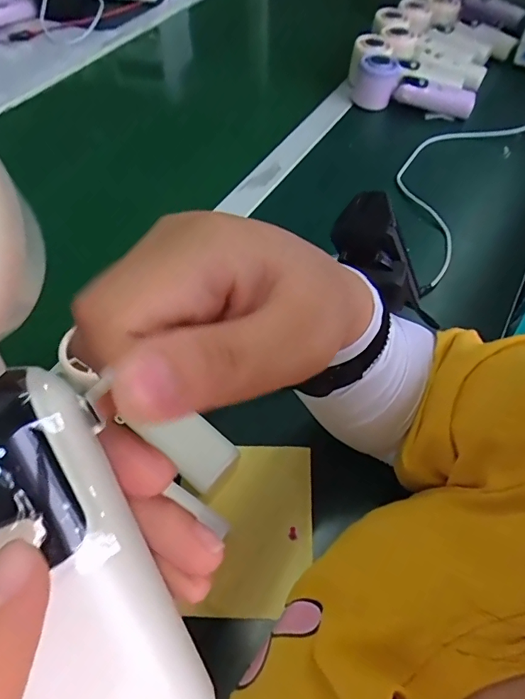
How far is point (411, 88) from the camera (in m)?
0.67
